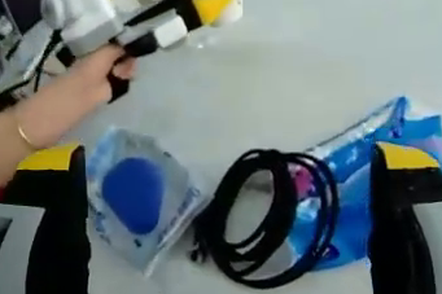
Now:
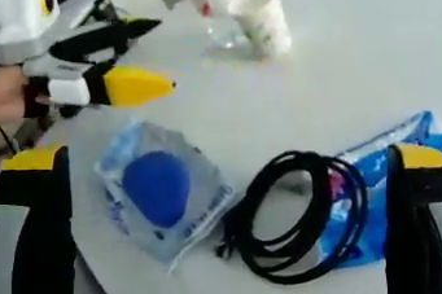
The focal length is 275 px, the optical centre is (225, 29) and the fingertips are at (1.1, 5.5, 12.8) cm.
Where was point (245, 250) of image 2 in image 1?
[218, 254]
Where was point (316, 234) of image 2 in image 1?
[284, 235]
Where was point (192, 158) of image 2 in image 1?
[164, 163]
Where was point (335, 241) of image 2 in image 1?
[307, 241]
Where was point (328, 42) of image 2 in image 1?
[296, 34]
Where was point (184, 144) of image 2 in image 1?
[156, 149]
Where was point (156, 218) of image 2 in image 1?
[134, 225]
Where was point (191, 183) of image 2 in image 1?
[164, 188]
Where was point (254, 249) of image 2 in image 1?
[226, 253]
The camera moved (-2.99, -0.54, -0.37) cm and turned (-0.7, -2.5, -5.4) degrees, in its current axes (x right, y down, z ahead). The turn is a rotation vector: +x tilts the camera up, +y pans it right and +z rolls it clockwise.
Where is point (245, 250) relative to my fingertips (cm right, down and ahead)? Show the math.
In image 1: (218, 254)
Lens distortion: too large to triangulate
Depth: about 15.7 cm
Right of the camera: about 1.5 cm
Down from the camera: about 16.6 cm
From the fingertips = (right, down, depth) - fingertips = (1.5, 16.6, 15.7) - (1.1, 5.5, 12.8) = (0.4, 11.1, 2.9) cm
Would closing now pinch that exact spot? no
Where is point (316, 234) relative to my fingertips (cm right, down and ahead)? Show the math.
In image 1: (284, 235)
Lens distortion: too large to triangulate
Depth: about 12.7 cm
Right of the camera: about 5.6 cm
Down from the camera: about 12.6 cm
From the fingertips = (right, down, depth) - fingertips = (5.6, 12.6, 12.7) - (1.1, 5.5, 12.8) = (4.5, 7.1, -0.1) cm
Would closing now pinch that exact spot? no
